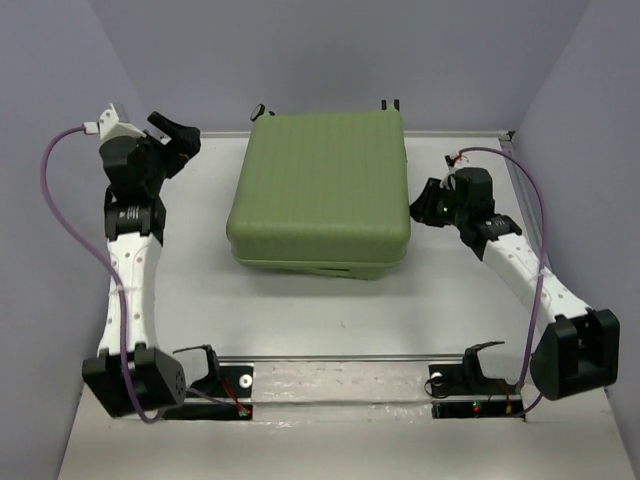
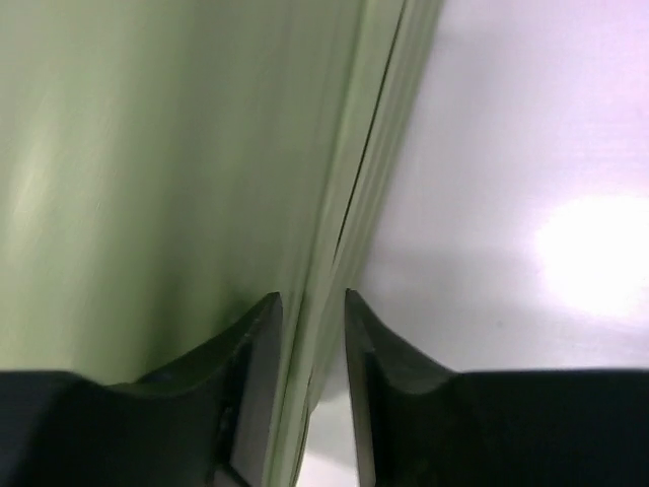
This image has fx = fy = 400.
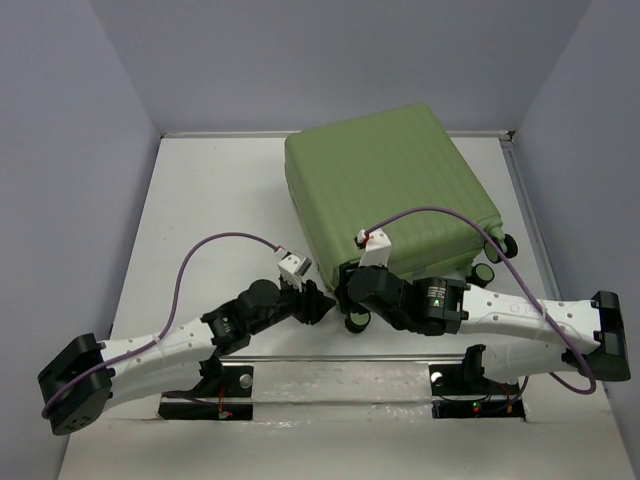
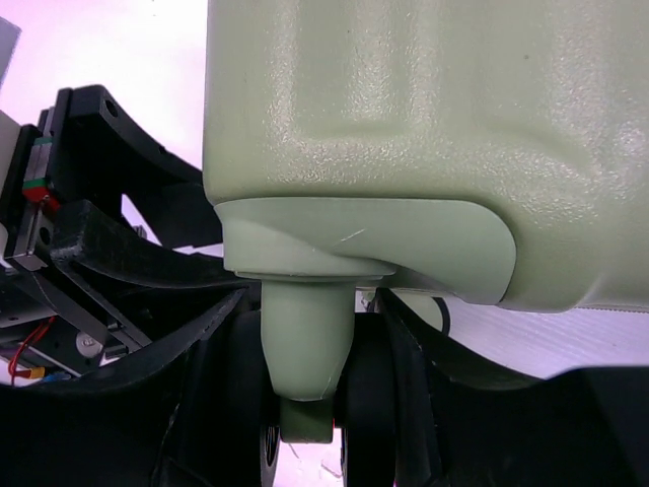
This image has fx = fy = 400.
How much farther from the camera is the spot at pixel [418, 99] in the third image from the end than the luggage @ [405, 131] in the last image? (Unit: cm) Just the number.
22.5

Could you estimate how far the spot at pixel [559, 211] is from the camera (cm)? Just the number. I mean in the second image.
26.8

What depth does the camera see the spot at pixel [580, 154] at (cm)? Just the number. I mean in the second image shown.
26.3

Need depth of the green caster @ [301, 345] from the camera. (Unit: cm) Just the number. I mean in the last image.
9.6

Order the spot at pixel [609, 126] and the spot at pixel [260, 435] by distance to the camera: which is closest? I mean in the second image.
spot at pixel [260, 435]

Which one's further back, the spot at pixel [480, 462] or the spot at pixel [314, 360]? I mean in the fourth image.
spot at pixel [314, 360]

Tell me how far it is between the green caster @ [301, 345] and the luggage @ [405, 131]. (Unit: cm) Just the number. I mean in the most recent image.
5.4

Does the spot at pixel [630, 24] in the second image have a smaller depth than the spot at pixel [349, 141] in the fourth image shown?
No.

